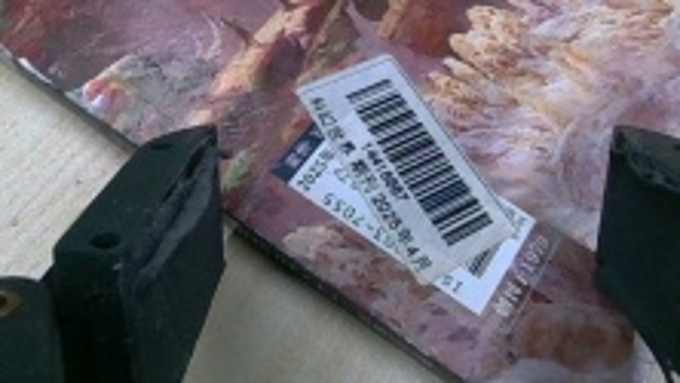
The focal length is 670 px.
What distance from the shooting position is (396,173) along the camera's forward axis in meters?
0.11

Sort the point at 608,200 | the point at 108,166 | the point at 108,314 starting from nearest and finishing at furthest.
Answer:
1. the point at 108,314
2. the point at 608,200
3. the point at 108,166

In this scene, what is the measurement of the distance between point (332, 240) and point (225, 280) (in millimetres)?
18

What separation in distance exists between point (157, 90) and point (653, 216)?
8.1 centimetres

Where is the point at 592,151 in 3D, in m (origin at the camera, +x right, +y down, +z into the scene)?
(0.044, -0.007, 0.115)

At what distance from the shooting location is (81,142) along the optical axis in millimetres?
116

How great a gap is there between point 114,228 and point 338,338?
0.05 m

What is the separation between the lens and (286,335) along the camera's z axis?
10.4 centimetres

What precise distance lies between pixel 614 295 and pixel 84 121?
93mm

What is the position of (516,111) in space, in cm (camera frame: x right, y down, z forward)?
(3.2, -1.4, 11.8)

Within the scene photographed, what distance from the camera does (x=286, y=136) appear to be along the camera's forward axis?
0.11 m

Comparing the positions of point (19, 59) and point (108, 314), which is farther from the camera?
point (19, 59)

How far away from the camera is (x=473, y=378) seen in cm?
9.8

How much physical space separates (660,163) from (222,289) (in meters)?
0.07

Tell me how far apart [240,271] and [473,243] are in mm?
37

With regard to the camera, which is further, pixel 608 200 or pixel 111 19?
pixel 111 19

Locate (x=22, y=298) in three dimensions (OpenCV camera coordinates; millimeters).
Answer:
(-29, 10, 63)

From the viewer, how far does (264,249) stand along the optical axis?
0.360 ft

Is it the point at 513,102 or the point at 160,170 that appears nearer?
the point at 160,170

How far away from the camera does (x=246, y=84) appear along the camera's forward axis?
0.381ft

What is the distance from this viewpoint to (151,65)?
11.7 centimetres

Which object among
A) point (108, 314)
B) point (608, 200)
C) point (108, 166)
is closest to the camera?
point (108, 314)

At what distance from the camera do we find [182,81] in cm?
11.6
